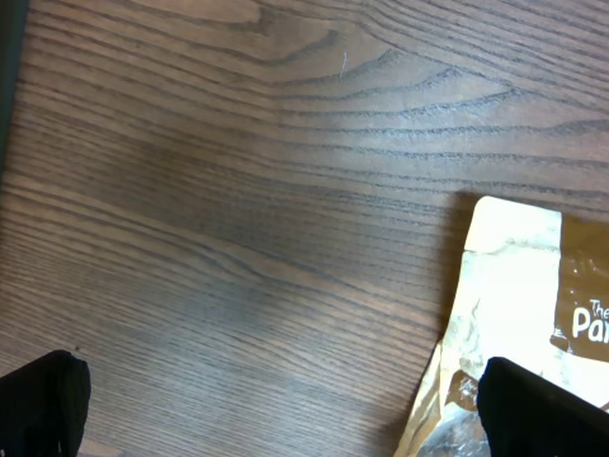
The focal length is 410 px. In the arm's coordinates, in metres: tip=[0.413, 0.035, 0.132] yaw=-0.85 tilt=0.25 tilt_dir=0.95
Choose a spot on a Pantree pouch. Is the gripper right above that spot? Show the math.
Pantree pouch: pixel (570, 291)
Spot straight below the gripper: (293, 236)
Offset right in the image ≈ 0.134 m
Offset up in the image ≈ -0.016 m
Image right, in the arm's axes = (cos(yaw), sin(yaw)) = (cos(-0.85), sin(-0.85)) = (0.660, -0.751)
Image up, in the arm's axes = (-sin(yaw), cos(yaw)) = (0.751, 0.660)
Move = offset right · image right + offset up · image up = 0.134 · (0.660, -0.751) + (-0.016) · (0.751, 0.660) = (0.076, -0.111) m
New position = tip + move = (0.413, 0.035) + (0.076, -0.111) = (0.489, -0.076) m
Distance to move = √(0.076² + (-0.111)²) = 0.135 m
Lined up (within 0.02 m)? 0.135 ≥ 0.02, so no
